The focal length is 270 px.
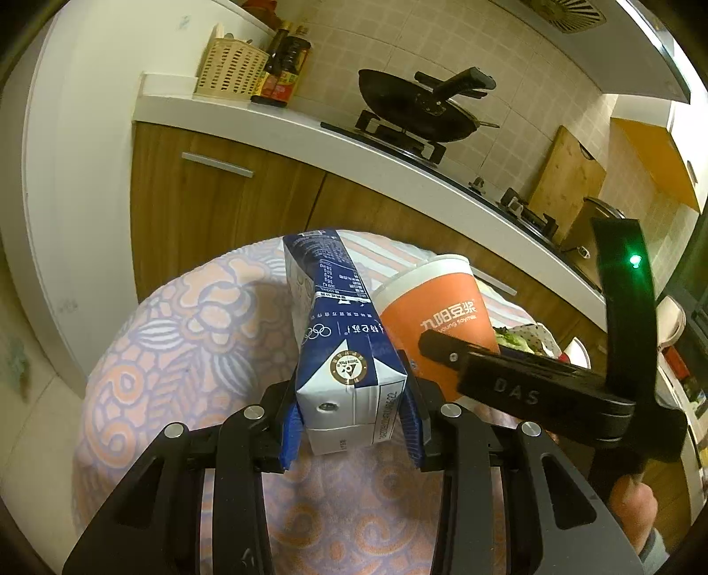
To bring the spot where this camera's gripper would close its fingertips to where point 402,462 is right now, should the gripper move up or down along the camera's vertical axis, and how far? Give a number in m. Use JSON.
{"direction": "down", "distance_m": 0.068}

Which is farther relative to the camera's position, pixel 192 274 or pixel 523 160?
pixel 523 160

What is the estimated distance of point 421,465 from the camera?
0.213 ft

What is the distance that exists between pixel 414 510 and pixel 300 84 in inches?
41.02

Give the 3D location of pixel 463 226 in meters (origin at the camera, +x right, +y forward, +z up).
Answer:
(0.160, 0.369, 0.099)

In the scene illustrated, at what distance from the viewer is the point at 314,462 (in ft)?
0.404

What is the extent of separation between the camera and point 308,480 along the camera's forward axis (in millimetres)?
114

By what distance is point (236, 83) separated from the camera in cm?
43.5

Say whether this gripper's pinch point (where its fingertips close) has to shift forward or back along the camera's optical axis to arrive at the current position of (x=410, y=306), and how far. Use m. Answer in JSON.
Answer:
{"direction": "forward", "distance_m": 0.062}

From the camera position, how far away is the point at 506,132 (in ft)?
2.355

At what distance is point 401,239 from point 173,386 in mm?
358

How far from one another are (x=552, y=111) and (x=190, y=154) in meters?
1.127

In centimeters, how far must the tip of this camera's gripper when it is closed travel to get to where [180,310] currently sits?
12.0

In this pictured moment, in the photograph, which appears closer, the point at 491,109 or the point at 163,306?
the point at 163,306

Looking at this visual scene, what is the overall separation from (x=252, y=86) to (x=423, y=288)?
26.84 inches

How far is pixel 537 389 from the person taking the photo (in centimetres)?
8.5

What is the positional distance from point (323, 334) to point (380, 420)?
0.040m

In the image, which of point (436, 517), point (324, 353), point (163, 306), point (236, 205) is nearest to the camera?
point (324, 353)

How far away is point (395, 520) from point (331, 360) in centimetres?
10.7

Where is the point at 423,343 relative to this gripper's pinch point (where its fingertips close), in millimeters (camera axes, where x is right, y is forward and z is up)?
(47, 45, 2)

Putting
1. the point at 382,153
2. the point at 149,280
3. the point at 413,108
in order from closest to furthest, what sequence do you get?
the point at 382,153 < the point at 413,108 < the point at 149,280

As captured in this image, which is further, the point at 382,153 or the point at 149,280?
the point at 149,280

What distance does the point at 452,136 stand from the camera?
516mm

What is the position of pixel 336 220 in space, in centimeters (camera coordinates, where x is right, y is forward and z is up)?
(-2.6, 40.0, 11.1)

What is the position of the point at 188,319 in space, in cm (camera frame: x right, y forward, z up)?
(-10.7, 15.3, -1.6)

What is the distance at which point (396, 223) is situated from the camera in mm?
390

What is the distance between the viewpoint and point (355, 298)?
11.7cm
